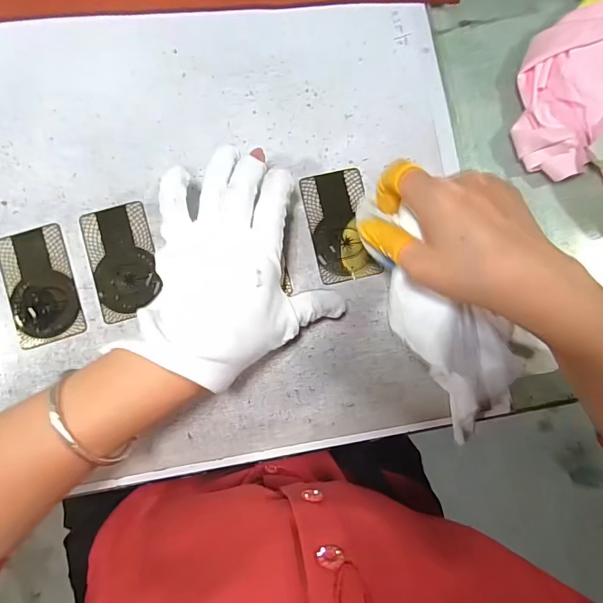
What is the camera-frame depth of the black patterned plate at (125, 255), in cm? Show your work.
Edges: (107, 208), (134, 316)
Real size across the line of sight ≈ 8.4 cm
Size in the image = √((134 - 107)² + (316 - 208)²) = 111 px
Focal length ≈ 410 px
Depth = focal length × real size / size in the image = 410 × 8.4 / 111 = 31.0 cm
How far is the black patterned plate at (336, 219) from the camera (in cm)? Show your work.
Edges: (328, 172), (352, 279)
Real size across the line of sight ≈ 8.5 cm
Size in the image = √((352 - 328)² + (279 - 172)²) = 110 px
Depth = focal length × real size / size in the image = 410 × 8.5 / 110 = 31.7 cm
